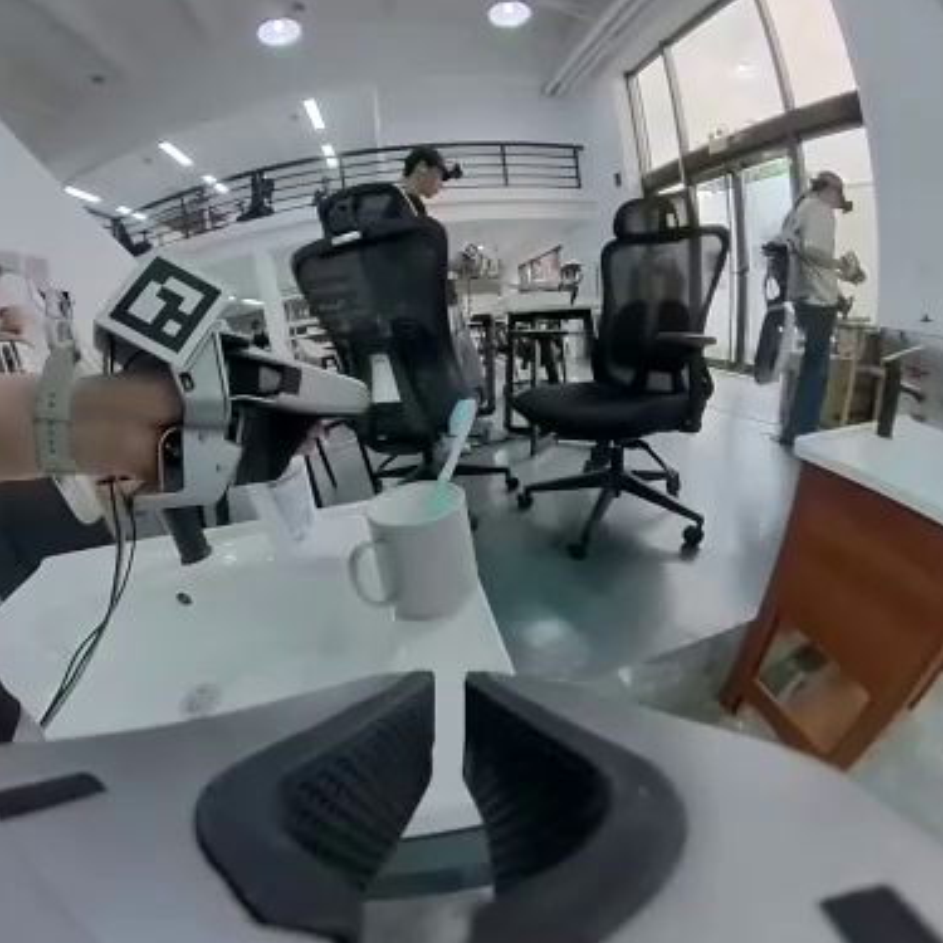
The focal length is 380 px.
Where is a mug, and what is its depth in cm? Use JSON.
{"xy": [423, 551], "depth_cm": 28.1}
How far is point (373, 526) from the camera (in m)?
0.286
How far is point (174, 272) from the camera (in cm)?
18.8
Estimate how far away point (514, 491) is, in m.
1.598
